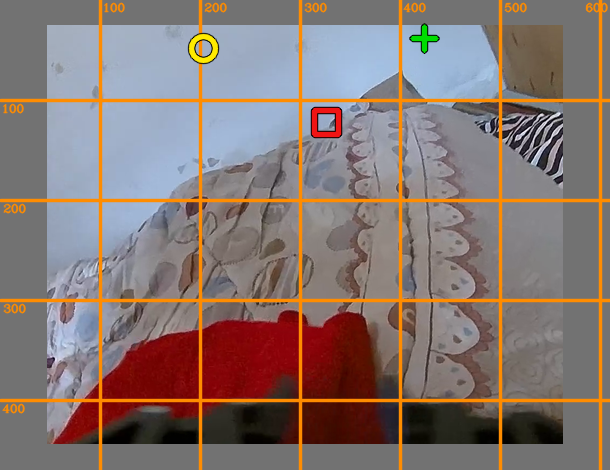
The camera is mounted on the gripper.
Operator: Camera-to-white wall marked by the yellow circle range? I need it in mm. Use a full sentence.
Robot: The white wall marked by the yellow circle has a depth from the camera of 1309 millimeters.
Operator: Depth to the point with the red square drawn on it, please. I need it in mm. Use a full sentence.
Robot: Relative to the camera, the point with the red square drawn on it sits at a depth of 1376 millimeters.
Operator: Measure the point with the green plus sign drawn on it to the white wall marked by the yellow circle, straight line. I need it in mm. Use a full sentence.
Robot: The Euclidean distance from the point with the green plus sign drawn on it to the white wall marked by the yellow circle measures 770 millimeters.
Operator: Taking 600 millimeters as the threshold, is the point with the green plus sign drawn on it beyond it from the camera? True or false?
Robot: True
